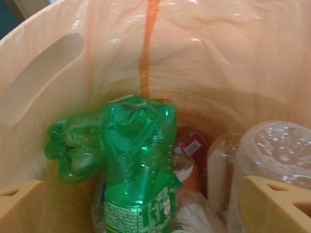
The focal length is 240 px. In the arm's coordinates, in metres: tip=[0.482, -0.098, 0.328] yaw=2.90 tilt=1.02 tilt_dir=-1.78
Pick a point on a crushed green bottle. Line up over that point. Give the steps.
Crushed green bottle: pixel (138, 165)
Spot straight below the gripper: (147, 216)
Gap right in the picture: about -0.005 m
Gap up in the picture: about 0.031 m
Picture right, in the arm's axes = (cos(yaw), sin(yaw)) = (cos(2.90), sin(2.90)) = (-0.971, 0.239)
Picture up, in the arm's axes = (-sin(yaw), cos(yaw)) = (-0.239, -0.971)
Move = gap right * picture right + gap up * picture up = -0.005 * (-0.971, 0.239) + 0.031 * (-0.239, -0.971) = (-0.003, -0.031) m
Target = tip + move = (0.482, -0.098) + (-0.003, -0.031) = (0.479, -0.129) m
Length of the move = sqrt((-0.003)^2 + (-0.031)^2) = 0.031 m
Lined up to begin with (within 0.02 m)? 0.031 >= 0.02, so no
